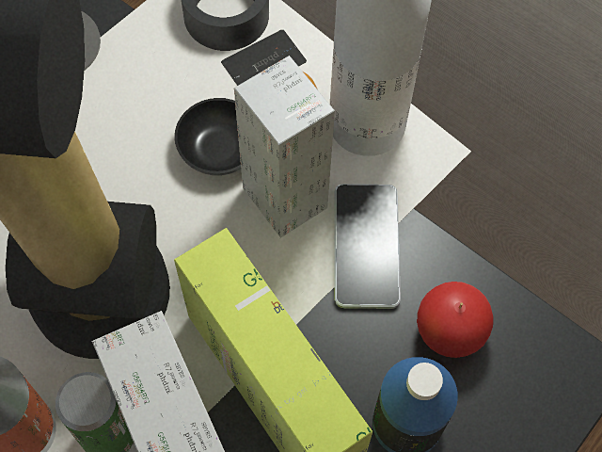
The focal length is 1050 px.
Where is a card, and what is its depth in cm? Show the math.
Location: (261, 56)
Edge pixels: (231, 77), (295, 45)
Size in the image = √((295 − 231)² + (77 − 45)²) = 72 px
Real size ≈ 8.4 cm
Distance = focal length × real size ÷ size in the image = 1050 × 8.4 ÷ 72 = 122.5 cm
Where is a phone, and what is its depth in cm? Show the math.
Location: (366, 246)
Edge pixels: (334, 246), (398, 245)
Size in the image = √((398 − 334)² + (246 − 245)²) = 64 px
Real size ≈ 6.8 cm
Distance = focal length × real size ÷ size in the image = 1050 × 6.8 ÷ 64 = 111.6 cm
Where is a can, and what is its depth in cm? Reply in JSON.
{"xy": [92, 413], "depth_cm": 91.5}
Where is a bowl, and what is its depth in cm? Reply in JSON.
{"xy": [210, 137], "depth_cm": 117.8}
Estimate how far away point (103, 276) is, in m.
0.959
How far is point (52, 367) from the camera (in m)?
1.070
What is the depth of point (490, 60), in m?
1.478
